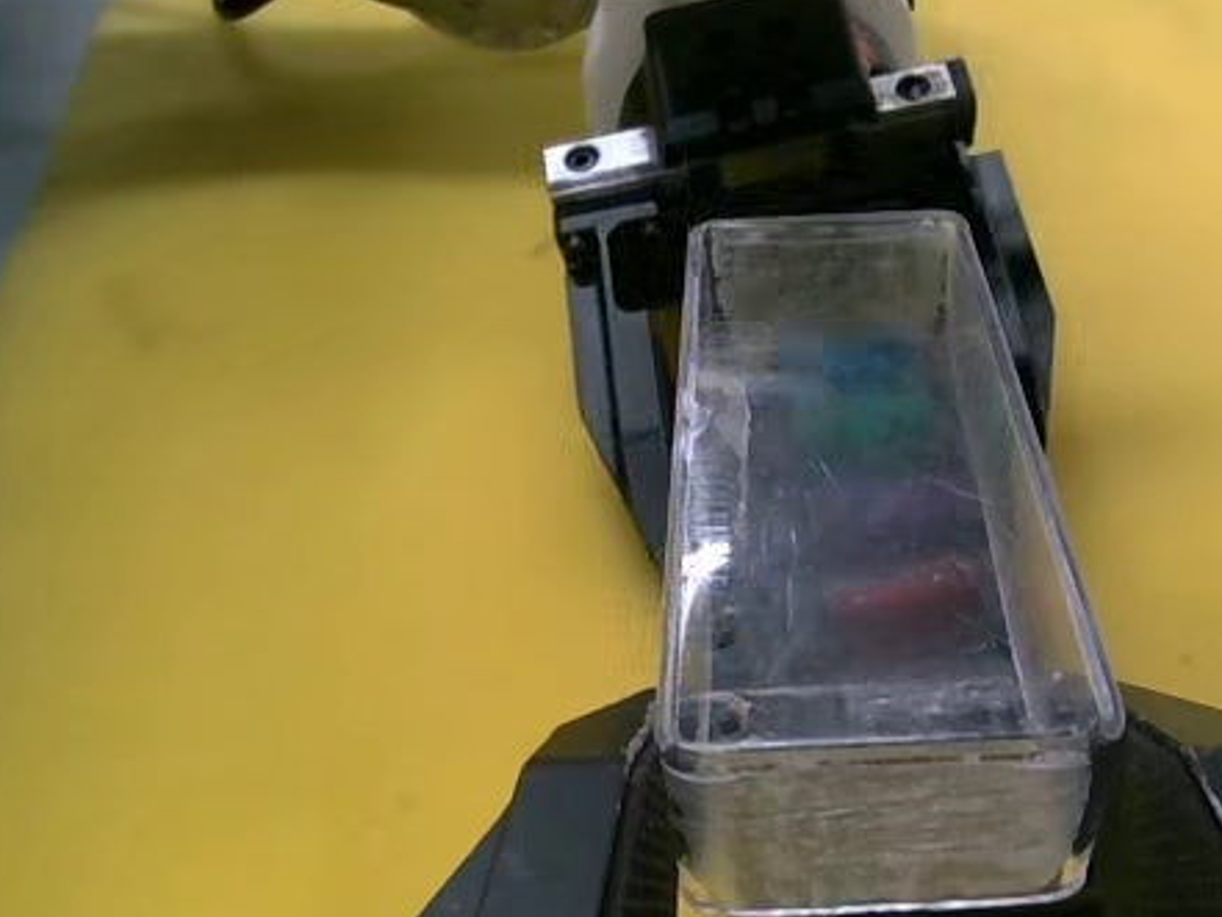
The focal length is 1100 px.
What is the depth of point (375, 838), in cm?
14.9
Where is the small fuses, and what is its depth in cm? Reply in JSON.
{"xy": [863, 494], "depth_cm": 10.9}
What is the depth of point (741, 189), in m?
0.18
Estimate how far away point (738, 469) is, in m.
0.11
